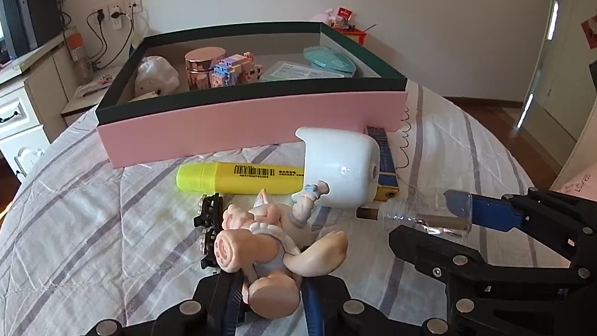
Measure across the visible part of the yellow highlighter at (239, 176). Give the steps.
Real span ≈ 2.3 cm
Edge pixels: (239, 163), (239, 194)
Span in pixels = 194 − 163 = 31 px
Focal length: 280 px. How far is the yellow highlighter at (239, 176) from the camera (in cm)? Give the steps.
Distance = focal length × real span / span in pixels = 280 × 2.3 / 31 = 20.8 cm
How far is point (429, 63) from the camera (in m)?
1.596
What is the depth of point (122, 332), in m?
0.065
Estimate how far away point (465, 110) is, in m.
1.867
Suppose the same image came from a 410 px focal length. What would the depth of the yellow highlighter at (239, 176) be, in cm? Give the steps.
Distance = focal length × real span / span in pixels = 410 × 2.3 / 31 = 30.4 cm
